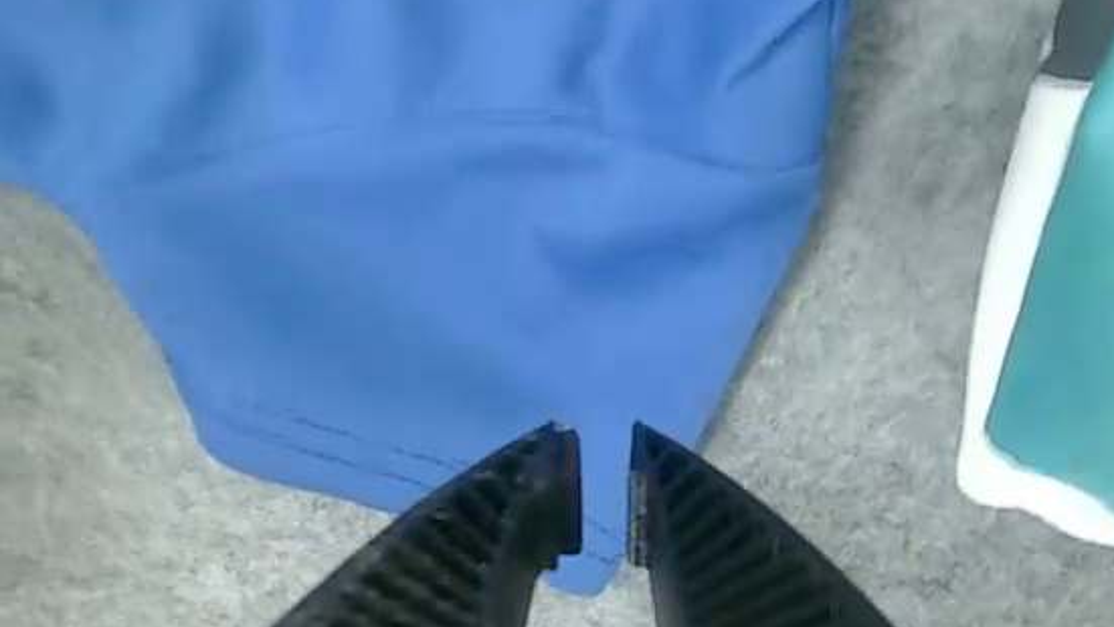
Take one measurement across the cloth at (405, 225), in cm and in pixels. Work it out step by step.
Real size ≈ 14.3 cm
Opposite edges: (79, 225), (805, 225)
Apparent size = 805 − 79 = 726 px
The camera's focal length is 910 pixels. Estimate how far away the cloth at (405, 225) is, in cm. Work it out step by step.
Distance = focal length × real size ÷ apparent size = 910 × 14.3 ÷ 726 = 17.9 cm
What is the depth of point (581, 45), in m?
0.17
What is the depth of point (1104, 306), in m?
0.14
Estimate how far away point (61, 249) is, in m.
0.19
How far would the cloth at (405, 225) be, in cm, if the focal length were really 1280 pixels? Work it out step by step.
Distance = focal length × real size ÷ apparent size = 1280 × 14.3 ÷ 726 = 25.2 cm
